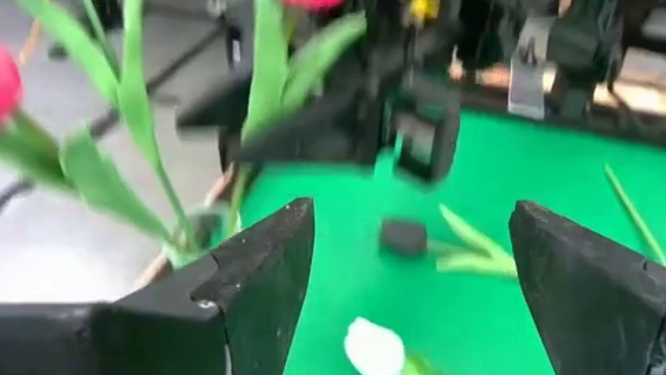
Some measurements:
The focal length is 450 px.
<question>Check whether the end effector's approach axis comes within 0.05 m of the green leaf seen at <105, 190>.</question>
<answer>Nope.</answer>
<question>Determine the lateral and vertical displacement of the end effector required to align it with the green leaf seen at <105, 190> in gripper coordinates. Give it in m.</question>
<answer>Aligning the claw with the green leaf seen at <105, 190> in the end effector's frame takes 0.119 m to the left and 0.025 m down.</answer>
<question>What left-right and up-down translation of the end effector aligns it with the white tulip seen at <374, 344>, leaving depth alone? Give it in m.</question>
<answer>Before approaching the white tulip seen at <374, 344>, the arm must first move 0.012 m to the left and 0.215 m down.</answer>
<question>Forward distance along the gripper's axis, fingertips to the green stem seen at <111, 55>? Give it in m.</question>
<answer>Moving straight along its axis, the tool tip reaches the level of the green stem seen at <111, 55> after 0.146 m.</answer>
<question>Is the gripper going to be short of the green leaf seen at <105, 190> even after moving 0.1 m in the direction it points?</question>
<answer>Nope.</answer>
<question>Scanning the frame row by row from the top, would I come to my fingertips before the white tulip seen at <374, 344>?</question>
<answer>Yep.</answer>
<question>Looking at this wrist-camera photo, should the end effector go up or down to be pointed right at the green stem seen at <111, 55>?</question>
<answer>Per the wrist feed, pointing the jaws at the green stem seen at <111, 55> needs a move up.</answer>
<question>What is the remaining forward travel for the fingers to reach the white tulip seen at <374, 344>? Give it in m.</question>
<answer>Along the tool axis, the white tulip seen at <374, 344> sits beyond the tool tip by 0.175 m.</answer>
